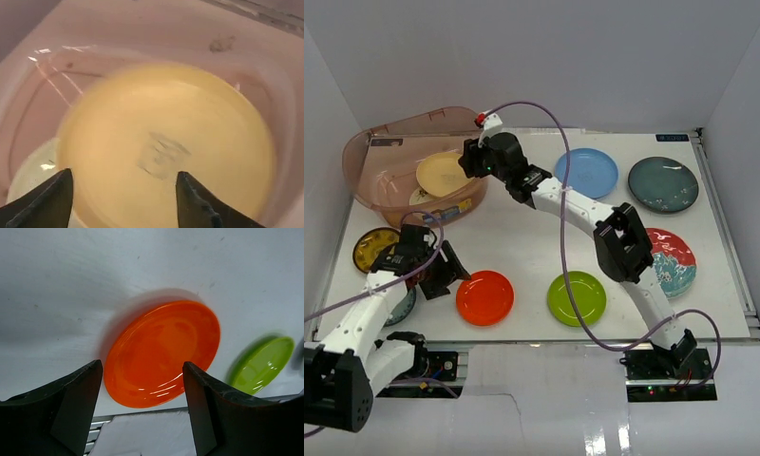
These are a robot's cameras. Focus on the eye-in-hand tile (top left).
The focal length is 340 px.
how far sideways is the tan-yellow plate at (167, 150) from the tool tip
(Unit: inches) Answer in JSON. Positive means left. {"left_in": -1.3}
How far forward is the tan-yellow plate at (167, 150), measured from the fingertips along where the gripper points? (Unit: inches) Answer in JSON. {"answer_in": 4.4}
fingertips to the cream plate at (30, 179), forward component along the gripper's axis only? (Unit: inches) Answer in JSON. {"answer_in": 4.7}
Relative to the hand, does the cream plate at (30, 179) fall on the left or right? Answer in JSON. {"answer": "left"}
